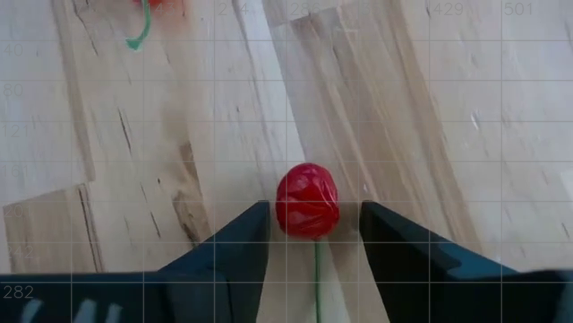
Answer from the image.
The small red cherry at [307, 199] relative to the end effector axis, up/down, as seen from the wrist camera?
1.0 cm up
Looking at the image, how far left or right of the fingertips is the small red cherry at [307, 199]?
0.5 cm to the left
